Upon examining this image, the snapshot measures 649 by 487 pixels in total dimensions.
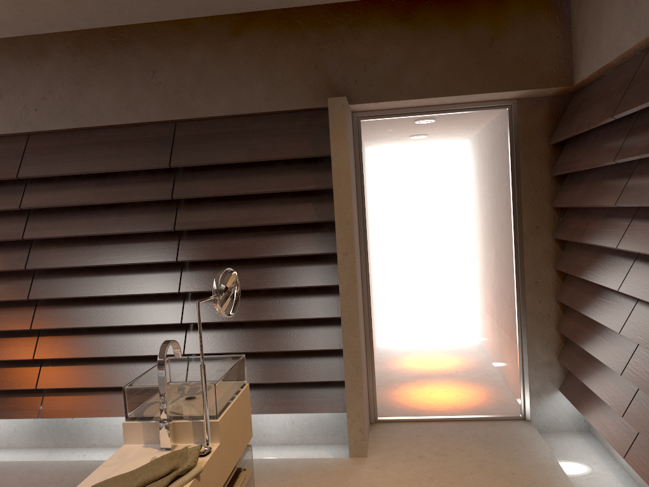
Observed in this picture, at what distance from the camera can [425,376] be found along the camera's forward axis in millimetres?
3614

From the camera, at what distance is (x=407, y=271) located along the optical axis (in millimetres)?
3586

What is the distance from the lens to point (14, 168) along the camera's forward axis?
3502 millimetres

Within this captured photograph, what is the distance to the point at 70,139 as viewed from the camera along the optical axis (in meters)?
3.55

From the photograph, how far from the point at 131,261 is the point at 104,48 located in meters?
1.31

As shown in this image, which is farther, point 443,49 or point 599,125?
point 443,49

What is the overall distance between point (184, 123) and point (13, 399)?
2094 millimetres

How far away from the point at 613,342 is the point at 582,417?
102cm

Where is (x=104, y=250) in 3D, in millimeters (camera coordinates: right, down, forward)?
(-1360, 45, 3480)

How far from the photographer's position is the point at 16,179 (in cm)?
358

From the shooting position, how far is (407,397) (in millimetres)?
3636

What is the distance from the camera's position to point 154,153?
3408mm

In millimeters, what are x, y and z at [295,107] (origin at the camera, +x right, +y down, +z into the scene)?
(-174, -804, 3326)

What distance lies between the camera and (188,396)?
76.9 inches

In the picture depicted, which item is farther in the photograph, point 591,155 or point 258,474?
point 258,474

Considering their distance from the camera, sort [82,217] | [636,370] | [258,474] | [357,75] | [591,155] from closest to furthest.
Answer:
[636,370] → [591,155] → [258,474] → [357,75] → [82,217]

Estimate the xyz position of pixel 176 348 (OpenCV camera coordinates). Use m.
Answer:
(-0.54, 0.38, 2.04)

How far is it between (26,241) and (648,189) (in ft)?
11.4

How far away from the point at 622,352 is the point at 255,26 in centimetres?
262

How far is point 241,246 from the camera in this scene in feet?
11.0

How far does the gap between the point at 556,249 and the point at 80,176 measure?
2989 mm

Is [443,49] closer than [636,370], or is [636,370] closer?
[636,370]

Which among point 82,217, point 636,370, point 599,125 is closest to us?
point 636,370
